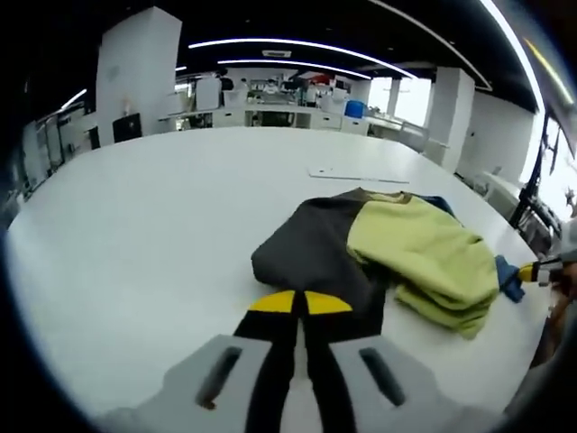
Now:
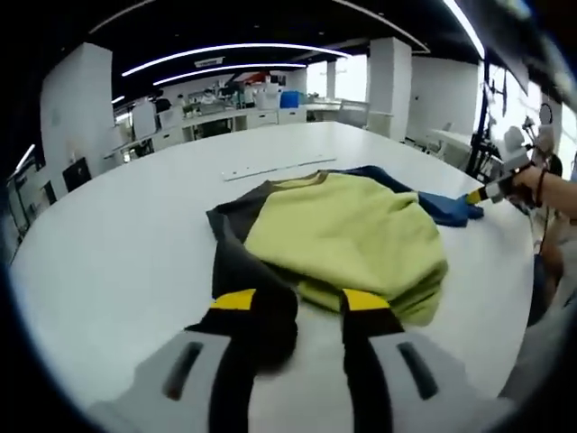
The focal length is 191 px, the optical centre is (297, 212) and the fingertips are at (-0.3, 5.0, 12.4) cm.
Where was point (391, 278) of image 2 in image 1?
[467, 292]
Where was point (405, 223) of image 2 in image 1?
[477, 254]
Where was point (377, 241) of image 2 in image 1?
[457, 263]
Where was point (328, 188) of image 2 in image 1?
[413, 210]
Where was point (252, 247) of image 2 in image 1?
[357, 247]
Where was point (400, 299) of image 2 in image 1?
[466, 312]
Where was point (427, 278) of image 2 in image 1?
[484, 300]
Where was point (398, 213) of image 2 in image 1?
[472, 245]
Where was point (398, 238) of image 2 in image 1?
[473, 264]
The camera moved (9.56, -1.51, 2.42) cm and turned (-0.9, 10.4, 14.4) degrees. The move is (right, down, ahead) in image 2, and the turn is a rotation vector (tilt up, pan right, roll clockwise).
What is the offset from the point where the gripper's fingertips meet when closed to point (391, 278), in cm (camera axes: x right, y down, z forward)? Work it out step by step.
Match in image 1: (467, 292)
Lens distortion: too large to triangulate
Depth by eye ~ 13.6 cm
Right of the camera ~ 7.8 cm
Down from the camera ~ 5.4 cm
Offset = (right, down, depth) - fingertips = (7.8, 5.4, 13.6) - (-0.3, 5.0, 12.4) = (8.1, 0.4, 1.2) cm
If I closed now, would that point be between the fingertips? no
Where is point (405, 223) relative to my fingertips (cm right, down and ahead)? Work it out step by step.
Match in image 1: (477, 254)
Lens distortion: too large to triangulate
Depth by eye ~ 17.7 cm
Right of the camera ~ 11.4 cm
Down from the camera ~ 1.1 cm
Offset = (right, down, depth) - fingertips = (11.4, 1.1, 17.7) - (-0.3, 5.0, 12.4) = (11.7, -3.9, 5.3) cm
If I closed now, would that point be between the fingertips? no
